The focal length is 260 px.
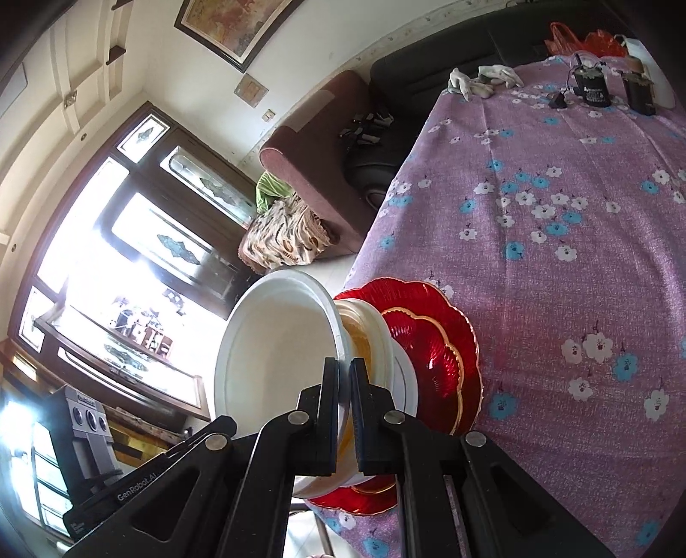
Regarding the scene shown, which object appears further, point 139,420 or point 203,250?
point 203,250

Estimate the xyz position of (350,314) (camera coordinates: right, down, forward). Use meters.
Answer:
(0.008, 0.011, 0.167)

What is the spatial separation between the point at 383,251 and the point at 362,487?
26.5 cm

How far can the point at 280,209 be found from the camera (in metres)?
2.243

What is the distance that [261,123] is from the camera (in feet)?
7.055

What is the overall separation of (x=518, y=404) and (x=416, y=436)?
13.5 cm

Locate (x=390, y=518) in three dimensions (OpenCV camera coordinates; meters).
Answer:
(0.040, 0.169, 0.145)

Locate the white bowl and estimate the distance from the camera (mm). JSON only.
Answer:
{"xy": [274, 351], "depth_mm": 215}

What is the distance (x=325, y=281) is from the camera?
1865 millimetres

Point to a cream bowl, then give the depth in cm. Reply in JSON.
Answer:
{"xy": [365, 343], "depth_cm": 15.4}

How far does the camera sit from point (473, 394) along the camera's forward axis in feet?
0.472

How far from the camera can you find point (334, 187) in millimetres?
1322

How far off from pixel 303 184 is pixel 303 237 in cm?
48.2

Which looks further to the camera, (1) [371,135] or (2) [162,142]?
(2) [162,142]

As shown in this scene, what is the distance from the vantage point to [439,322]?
194 millimetres

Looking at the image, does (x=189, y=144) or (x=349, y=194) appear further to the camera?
(x=189, y=144)

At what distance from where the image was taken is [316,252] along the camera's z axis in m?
1.814

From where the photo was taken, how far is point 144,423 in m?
1.775

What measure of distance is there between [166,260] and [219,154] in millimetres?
1469

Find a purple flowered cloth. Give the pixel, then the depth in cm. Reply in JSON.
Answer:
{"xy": [557, 240], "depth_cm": 17.5}
